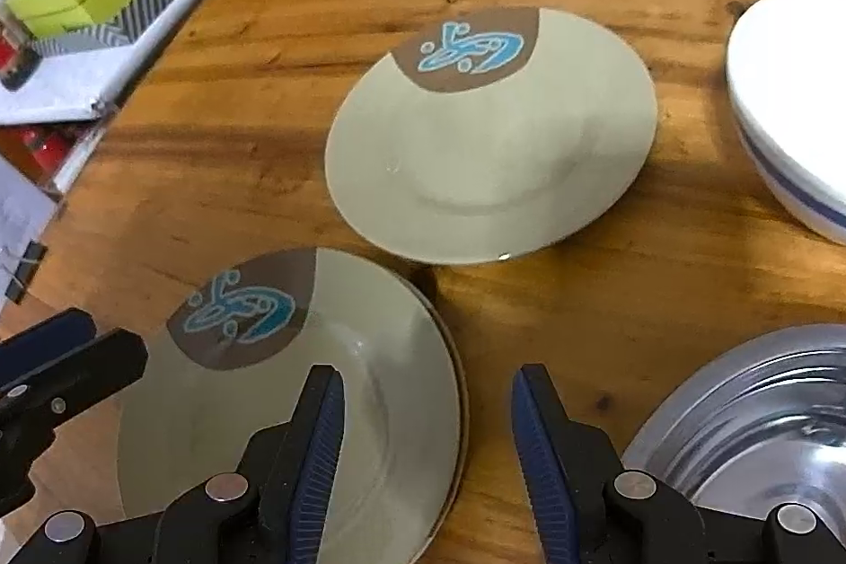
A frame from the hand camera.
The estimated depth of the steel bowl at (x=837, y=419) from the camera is 0.126 meters.
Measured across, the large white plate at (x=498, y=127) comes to 0.149 meters.
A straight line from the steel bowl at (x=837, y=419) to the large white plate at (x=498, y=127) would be 0.182 meters long.
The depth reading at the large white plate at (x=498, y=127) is 0.244 meters.
